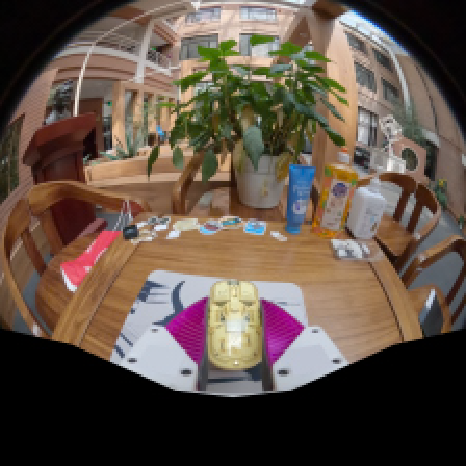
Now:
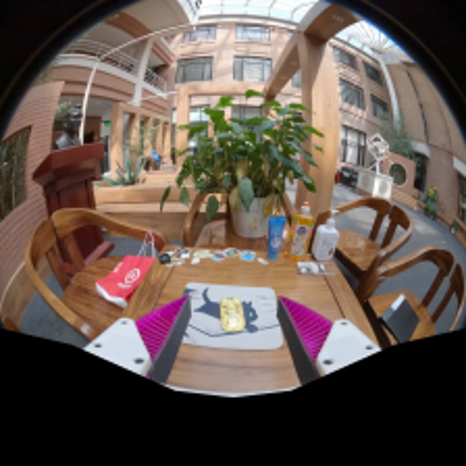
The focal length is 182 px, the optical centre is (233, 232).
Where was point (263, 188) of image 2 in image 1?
[275, 145]
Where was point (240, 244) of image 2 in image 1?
[245, 214]
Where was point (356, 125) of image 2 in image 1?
[368, 107]
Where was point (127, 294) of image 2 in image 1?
hidden
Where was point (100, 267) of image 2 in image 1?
[77, 247]
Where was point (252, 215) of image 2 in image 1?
[262, 177]
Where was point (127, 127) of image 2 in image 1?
[130, 105]
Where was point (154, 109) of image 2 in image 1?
[159, 86]
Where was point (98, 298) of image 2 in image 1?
[67, 285]
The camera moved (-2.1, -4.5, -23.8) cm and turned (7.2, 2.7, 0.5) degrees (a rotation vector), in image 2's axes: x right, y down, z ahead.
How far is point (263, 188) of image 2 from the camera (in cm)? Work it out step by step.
In image 1: (275, 145)
Lens distortion: too large to triangulate
Estimated depth ≈ 101.1 cm
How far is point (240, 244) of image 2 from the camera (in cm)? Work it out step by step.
In image 1: (245, 214)
Lens distortion: small
Without the rotation = (245, 214) rotated by (-7.2, -2.7, -0.5) degrees = (236, 237)
Parallax in y = 237 - 244 = -7 px, too small to triangulate
Estimated depth ≈ 105.8 cm
